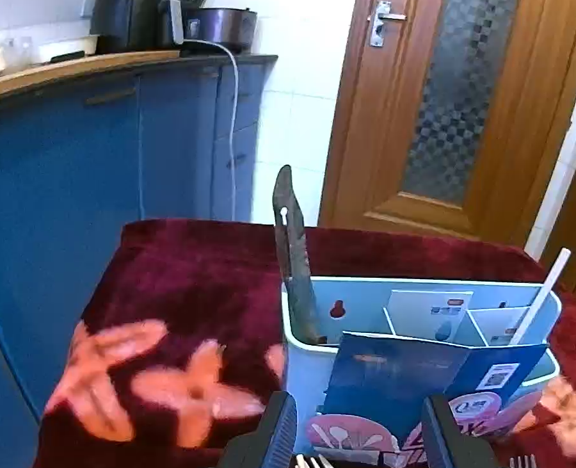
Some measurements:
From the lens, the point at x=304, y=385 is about 200 millimetres away.
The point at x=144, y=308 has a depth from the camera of 356 millimetres.
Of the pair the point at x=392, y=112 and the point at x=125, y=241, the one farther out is the point at x=392, y=112.
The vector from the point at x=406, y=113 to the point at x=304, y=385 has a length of 1354 millimetres.
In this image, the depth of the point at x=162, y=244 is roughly 461 millimetres.
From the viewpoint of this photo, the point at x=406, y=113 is 1374 millimetres away.
